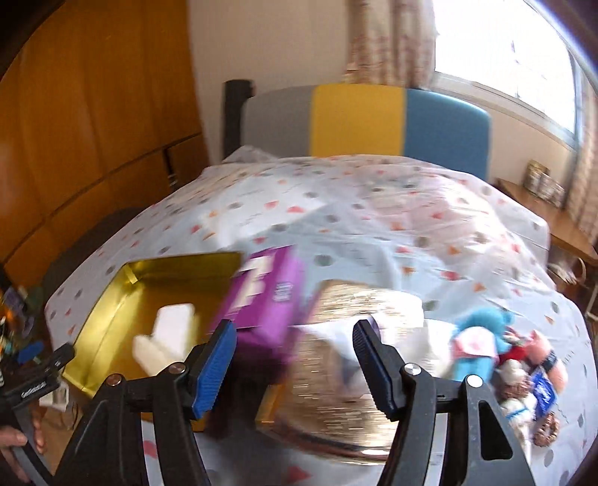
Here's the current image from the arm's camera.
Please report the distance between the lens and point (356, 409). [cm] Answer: 13.4 centimetres.
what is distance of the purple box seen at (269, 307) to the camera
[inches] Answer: 6.7 inches.
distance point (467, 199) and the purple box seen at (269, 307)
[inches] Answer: 23.4 inches.
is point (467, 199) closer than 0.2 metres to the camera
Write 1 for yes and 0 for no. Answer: 0
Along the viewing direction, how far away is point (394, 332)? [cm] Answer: 17.9 centimetres.
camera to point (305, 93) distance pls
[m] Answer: 0.794 metres.
